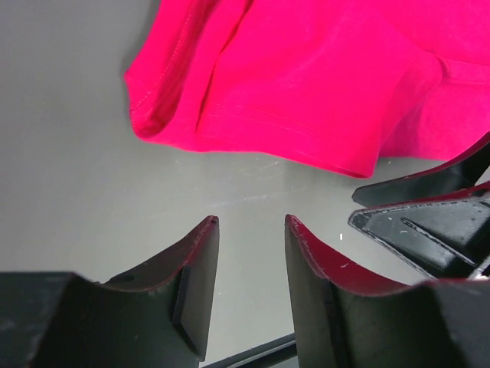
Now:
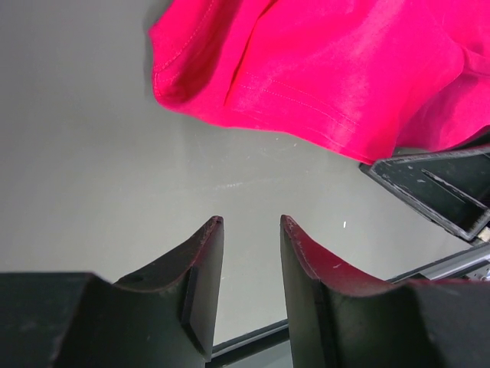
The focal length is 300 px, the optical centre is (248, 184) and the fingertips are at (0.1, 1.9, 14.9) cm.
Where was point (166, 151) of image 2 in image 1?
[150, 178]
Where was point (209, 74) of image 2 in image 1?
[176, 108]
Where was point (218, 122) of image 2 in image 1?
[193, 148]
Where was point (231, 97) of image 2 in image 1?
[202, 126]
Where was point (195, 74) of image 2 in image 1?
[168, 109]
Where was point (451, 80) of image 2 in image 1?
[430, 90]
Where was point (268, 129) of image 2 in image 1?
[244, 150]
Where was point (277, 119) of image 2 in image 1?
[252, 140]
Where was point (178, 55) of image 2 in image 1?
[150, 94]
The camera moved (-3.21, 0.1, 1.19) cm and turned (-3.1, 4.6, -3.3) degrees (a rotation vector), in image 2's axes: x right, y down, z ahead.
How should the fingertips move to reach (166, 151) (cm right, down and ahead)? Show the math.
In image 1: (150, 178)
Lens distortion: small
With the camera's turn undone = (150, 178) rotated by (3.1, -4.6, 3.3) degrees = (123, 155)
Shift in x = 123 - 166 = -43 px
Pixels from centre = 123 - 248 = -125 px
Depth = (focal length * move right - pixels from centre * move ahead) / shift = (300 * (-3.21) - (-125) * 1.19) / (-43) = (-963 - (-148.75)) / (-43) = -814.25 / (-43) = 18.9 cm
Right of the camera = (x - centre x) * depth / focal length = (166 - 248) * 18.9 / 300 = -5.2 cm
Down from the camera = (y - centre y) * depth / focal length = (151 - 184) * 18.9 / 300 = -2.1 cm
Offset = (right, down, depth) - fingertips = (-5.2, -2.1, 18.9) - (0.1, 1.9, 14.9) = (-5.3, -4.0, 4.0) cm
Between the fingers? no
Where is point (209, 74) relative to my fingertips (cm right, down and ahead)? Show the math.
In image 1: (176, 108)
Lens distortion: small
With the camera's turn undone = (176, 108) rotated by (3.1, -4.6, 3.3) degrees = (154, 84)
Shift in x = 154 - 209 = -55 px
Pixels from centre = 154 - 248 = -94 px
Depth = (focal length * move right - pixels from centre * move ahead) / shift = (300 * (-3.21) - (-94) * 1.19) / (-55) = (-963 - (-111.86)) / (-55) = -851.14 / (-55) = 15.5 cm
Right of the camera = (x - centre x) * depth / focal length = (209 - 248) * 15.5 / 300 = -2.0 cm
Down from the camera = (y - centre y) * depth / focal length = (74 - 184) * 15.5 / 300 = -5.7 cm
Offset = (right, down, depth) - fingertips = (-2.0, -5.7, 15.5) - (0.1, 1.9, 14.9) = (-2.1, -7.6, 0.6) cm
Between the fingers? no
